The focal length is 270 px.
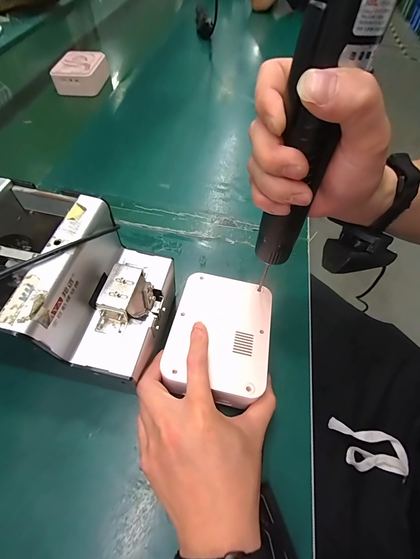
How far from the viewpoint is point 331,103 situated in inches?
5.20

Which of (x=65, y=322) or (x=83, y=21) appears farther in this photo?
(x=83, y=21)

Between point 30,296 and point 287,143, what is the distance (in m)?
0.192

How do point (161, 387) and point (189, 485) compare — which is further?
point (161, 387)

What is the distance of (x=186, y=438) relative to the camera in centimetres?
19.9

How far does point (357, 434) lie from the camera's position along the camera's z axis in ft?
1.122

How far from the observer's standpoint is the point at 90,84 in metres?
0.612

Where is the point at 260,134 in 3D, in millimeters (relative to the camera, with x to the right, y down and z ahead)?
(32, -93, 173)

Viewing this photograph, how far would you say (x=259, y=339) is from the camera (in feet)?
0.889

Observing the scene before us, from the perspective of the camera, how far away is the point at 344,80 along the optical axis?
0.129m

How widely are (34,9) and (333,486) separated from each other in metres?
1.589

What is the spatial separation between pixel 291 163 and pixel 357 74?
51mm

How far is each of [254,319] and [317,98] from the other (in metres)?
0.202

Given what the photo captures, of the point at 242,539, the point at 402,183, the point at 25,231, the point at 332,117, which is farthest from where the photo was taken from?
the point at 25,231

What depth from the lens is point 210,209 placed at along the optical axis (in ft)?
1.420

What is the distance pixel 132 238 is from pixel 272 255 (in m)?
0.229

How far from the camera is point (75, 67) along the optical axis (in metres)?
0.601

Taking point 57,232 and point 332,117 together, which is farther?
point 57,232

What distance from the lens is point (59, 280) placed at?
18.9 cm

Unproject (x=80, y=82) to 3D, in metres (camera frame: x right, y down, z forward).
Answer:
(-0.291, -0.442, 0.606)

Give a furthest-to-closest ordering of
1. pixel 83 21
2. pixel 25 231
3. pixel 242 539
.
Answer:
pixel 83 21 → pixel 25 231 → pixel 242 539

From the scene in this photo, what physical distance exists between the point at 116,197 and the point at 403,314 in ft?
4.151

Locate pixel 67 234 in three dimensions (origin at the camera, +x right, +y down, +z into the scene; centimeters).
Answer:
(-10.8, -3.4, 20.5)
